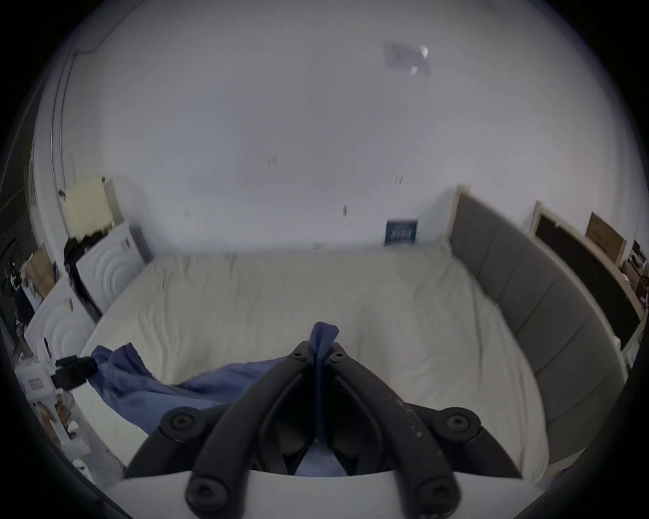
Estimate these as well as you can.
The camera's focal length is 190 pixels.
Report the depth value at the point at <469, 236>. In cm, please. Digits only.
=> 69.2
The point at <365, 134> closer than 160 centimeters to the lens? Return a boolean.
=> true
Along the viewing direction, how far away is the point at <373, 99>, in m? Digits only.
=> 0.647
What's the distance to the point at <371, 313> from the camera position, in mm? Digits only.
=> 615
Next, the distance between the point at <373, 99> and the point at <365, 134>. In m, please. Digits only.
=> 0.183
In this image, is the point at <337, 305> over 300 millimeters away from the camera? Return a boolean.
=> true
